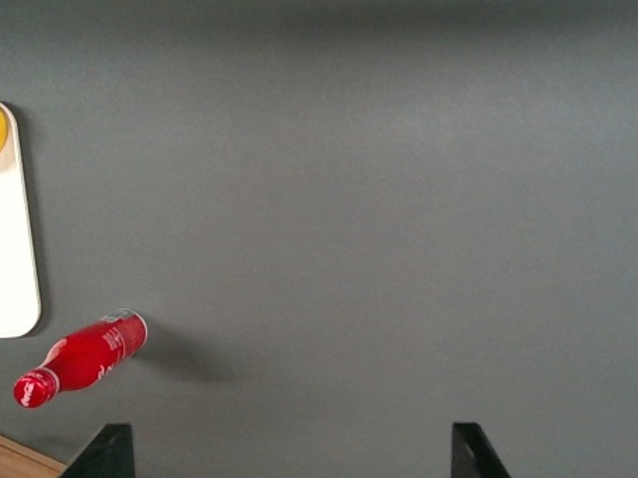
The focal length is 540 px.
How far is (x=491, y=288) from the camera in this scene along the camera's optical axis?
59.1 centimetres

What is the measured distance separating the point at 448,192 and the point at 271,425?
0.329 m

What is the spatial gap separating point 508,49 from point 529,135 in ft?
0.303

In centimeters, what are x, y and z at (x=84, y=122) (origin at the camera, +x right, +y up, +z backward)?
(-25.8, 12.8, -59.5)

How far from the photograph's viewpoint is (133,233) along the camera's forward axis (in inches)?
23.78

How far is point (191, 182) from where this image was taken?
1.954ft

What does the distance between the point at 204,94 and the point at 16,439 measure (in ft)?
1.513

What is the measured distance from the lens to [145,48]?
584 millimetres

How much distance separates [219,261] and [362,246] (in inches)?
6.28

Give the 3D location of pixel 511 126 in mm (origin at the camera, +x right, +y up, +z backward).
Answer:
(205, 120, -575)

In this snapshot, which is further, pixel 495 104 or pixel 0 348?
pixel 0 348

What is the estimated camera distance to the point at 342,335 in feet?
1.979

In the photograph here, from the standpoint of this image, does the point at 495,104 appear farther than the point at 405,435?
No

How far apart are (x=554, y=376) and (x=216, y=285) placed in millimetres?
391

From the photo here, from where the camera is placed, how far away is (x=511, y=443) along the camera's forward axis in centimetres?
60.6

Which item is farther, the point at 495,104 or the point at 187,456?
the point at 187,456

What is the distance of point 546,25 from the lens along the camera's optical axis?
1.851 ft

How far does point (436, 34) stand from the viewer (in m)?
0.570

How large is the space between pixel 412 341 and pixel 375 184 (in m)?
0.179

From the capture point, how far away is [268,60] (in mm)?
580

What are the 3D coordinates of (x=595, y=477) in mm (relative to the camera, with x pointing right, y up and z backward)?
(315, -272, -606)
